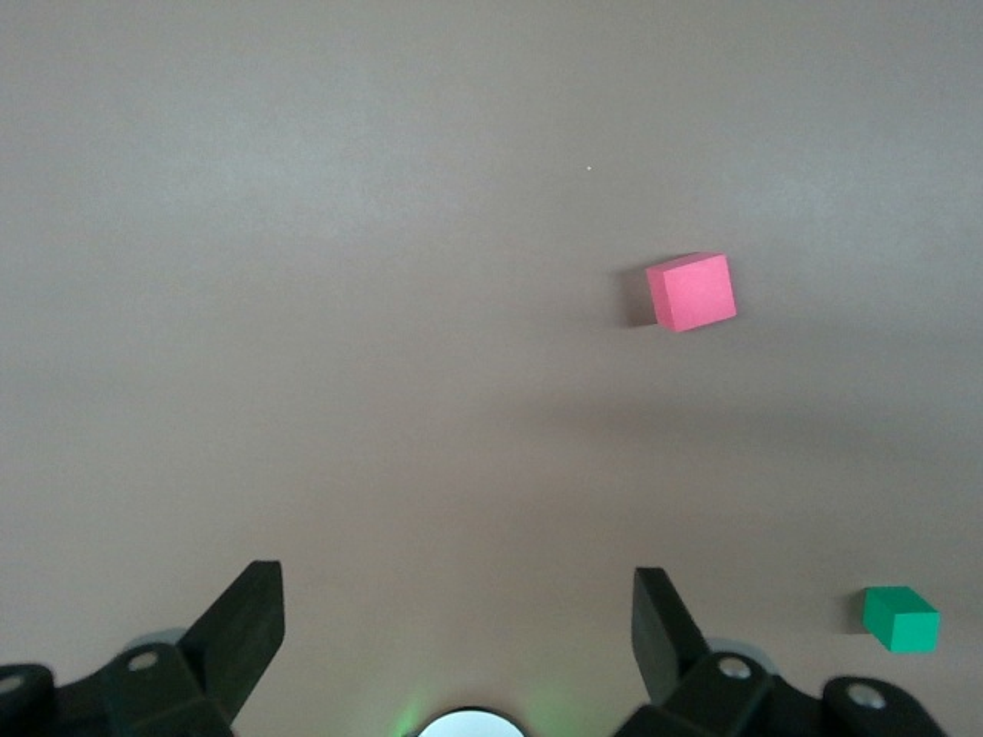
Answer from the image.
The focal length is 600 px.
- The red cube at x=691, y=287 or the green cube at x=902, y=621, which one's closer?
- The red cube
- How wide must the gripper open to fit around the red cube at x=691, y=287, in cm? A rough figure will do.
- 7 centimeters
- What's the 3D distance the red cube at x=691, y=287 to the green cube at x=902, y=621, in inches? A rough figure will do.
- 18 inches
